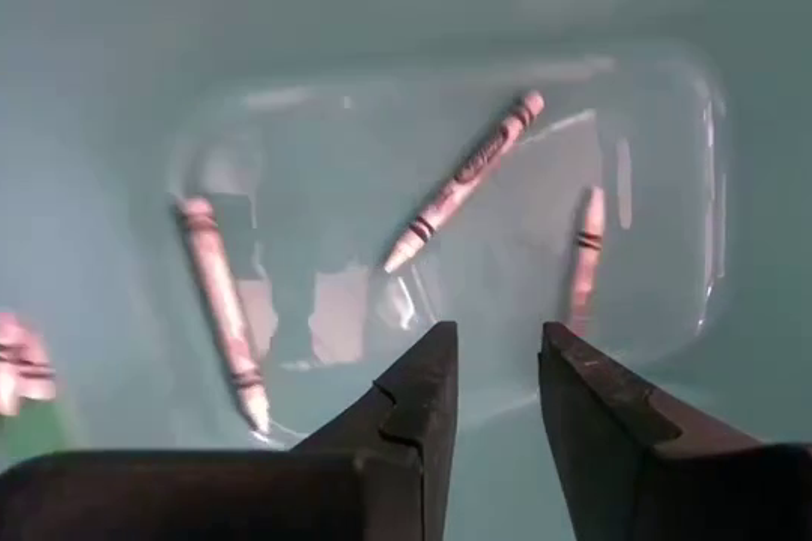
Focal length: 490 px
Does the TCP fall short of the white crayon at (496, 145) after 15 centimetres along its heading?
Answer: no
How much should the hand move up or down, in its own frame, to line up with the white crayon at (496, 145), in centimeters? Leave out the unit. Positive means down.
Answer: -3.3
